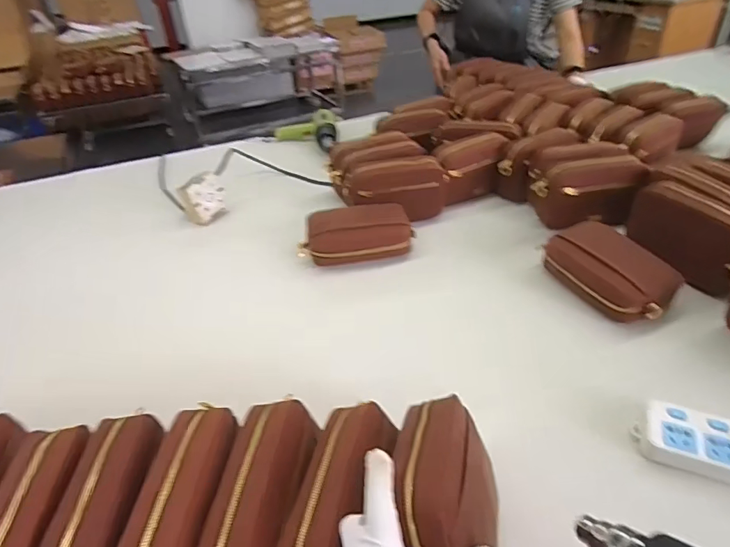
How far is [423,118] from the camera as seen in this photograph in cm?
106.8

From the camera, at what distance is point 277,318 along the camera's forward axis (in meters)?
0.772

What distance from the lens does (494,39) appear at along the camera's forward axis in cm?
143.7

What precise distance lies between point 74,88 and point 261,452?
8.220 feet

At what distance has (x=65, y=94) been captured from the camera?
2.261m

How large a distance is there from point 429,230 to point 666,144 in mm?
514

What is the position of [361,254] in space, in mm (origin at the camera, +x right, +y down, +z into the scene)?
(-7, -34, 847)

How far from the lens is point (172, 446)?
1.492ft

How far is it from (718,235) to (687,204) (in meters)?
0.064

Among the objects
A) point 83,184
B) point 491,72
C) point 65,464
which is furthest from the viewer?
point 491,72

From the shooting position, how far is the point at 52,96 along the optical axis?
223.1 cm

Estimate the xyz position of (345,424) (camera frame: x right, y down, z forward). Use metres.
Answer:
(-0.019, 0.146, 0.459)

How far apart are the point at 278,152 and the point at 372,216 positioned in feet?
1.689

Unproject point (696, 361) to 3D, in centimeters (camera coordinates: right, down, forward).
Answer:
(46.6, 12.4, 67.3)

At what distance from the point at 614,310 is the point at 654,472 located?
25.0 cm

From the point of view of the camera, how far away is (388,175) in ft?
2.955

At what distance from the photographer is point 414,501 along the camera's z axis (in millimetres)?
358

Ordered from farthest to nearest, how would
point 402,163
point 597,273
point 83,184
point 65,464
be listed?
1. point 83,184
2. point 402,163
3. point 597,273
4. point 65,464

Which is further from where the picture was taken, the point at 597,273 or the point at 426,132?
the point at 426,132

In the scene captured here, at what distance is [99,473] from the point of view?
1.412 feet

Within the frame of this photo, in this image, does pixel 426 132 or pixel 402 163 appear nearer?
pixel 402 163

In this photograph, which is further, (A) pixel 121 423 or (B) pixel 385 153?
(B) pixel 385 153

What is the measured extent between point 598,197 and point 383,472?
73.6cm
